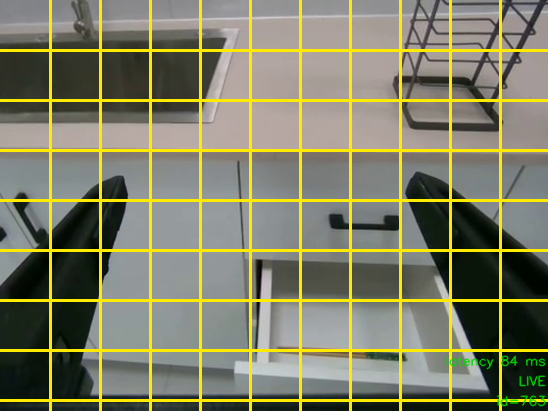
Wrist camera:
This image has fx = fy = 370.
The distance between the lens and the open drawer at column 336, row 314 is 0.781 meters.
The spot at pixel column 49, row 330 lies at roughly 0.073 meters from the camera.
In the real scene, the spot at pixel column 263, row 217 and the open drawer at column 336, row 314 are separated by 0.315 meters, point to point.
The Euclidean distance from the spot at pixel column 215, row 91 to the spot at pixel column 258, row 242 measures 0.258 meters.
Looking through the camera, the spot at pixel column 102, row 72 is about 0.884 meters away.
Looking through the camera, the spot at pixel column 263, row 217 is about 0.590 meters away.
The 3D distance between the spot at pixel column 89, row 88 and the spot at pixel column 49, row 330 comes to 0.985 meters.
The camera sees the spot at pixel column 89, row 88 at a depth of 0.908 meters.
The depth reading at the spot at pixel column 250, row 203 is 0.571 meters.
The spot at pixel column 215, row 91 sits 0.613 meters from the camera.
